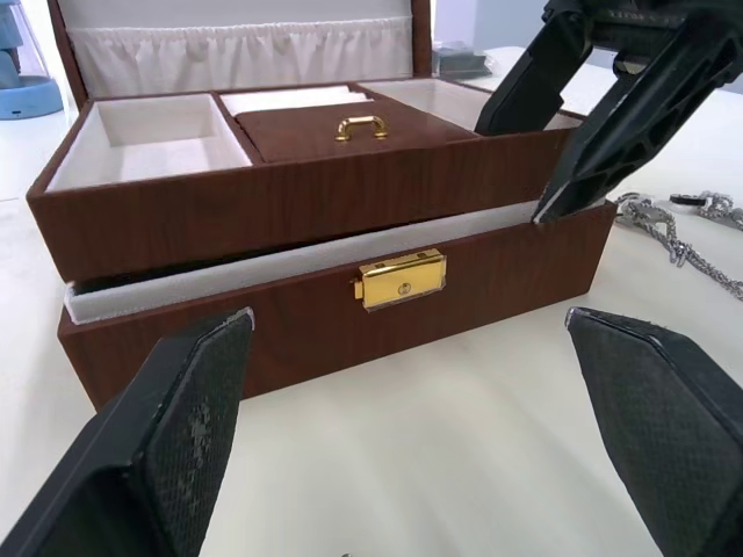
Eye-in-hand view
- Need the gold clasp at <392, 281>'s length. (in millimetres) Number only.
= 35
